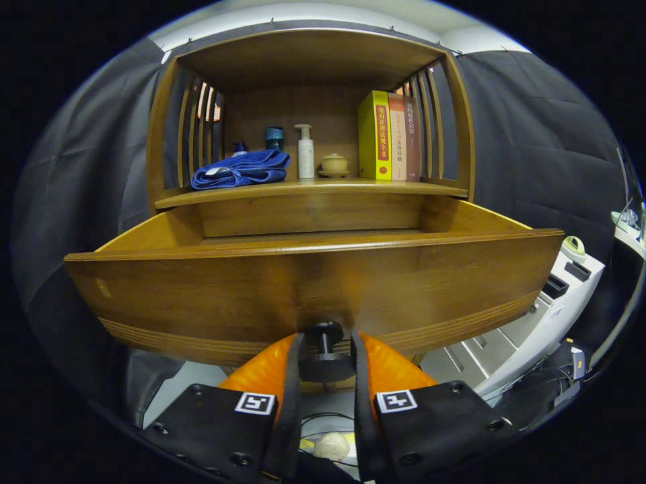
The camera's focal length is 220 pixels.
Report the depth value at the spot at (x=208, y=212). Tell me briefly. 0.438m or so.
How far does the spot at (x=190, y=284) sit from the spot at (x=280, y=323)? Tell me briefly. Around 0.064m, point to point.
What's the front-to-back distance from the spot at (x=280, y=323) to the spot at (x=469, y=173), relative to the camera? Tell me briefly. Around 0.184m deeper.
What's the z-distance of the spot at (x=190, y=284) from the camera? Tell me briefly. Around 0.116m.
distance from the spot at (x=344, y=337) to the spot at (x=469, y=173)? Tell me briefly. Roughly 0.374m in a straight line.
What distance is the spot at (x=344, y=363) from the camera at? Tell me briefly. 0.103m.
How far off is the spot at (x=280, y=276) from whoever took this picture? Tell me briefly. Its depth is about 0.118m.
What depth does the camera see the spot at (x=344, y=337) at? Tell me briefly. The spot at (x=344, y=337) sits about 0.140m away.
